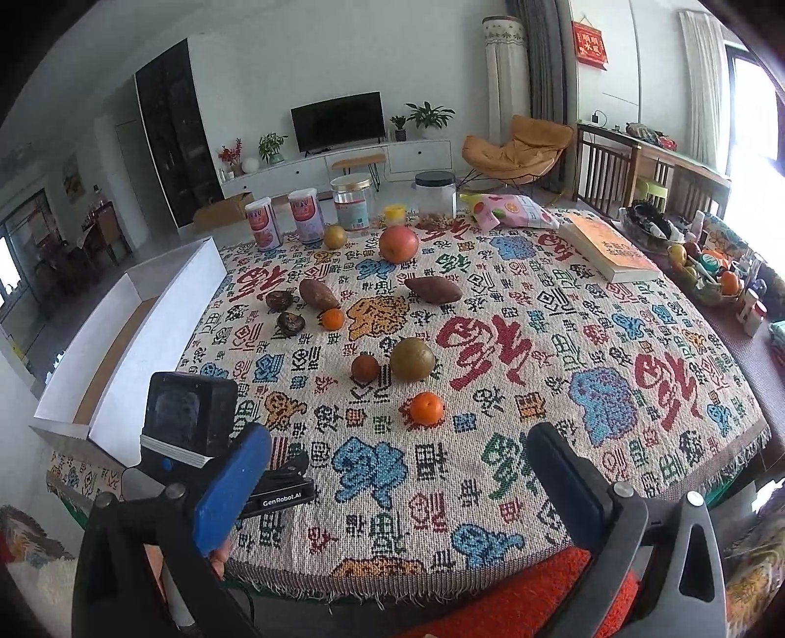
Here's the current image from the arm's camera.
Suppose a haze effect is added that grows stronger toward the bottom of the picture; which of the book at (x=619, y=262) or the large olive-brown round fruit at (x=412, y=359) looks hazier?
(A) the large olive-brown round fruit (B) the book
(A)
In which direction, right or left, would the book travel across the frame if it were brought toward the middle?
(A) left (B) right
(A)
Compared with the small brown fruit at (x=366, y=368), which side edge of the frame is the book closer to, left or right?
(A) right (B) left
(A)
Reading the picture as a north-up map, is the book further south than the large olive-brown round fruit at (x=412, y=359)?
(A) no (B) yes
(A)
